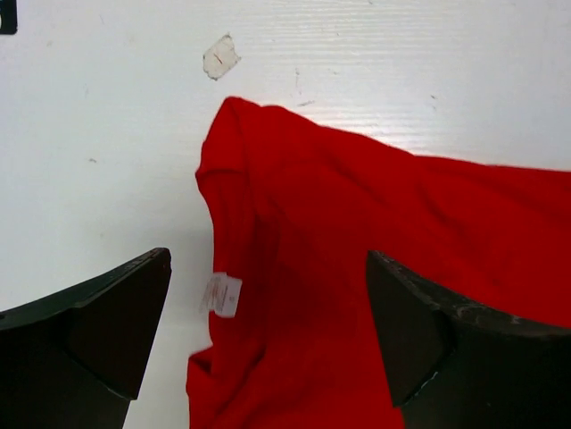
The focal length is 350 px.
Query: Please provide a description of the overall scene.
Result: A piece of red fabric lies on a pale surface that bears a few small marks, and a small whitish tag or label is visible near the left edge of the fabric. Two dark gripper fingers extend into view from the lower left and lower right.
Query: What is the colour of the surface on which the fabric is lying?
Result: White or pale grey.
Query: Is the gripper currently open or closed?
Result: The gripper is open.
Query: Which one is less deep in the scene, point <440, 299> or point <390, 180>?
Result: point <440, 299>
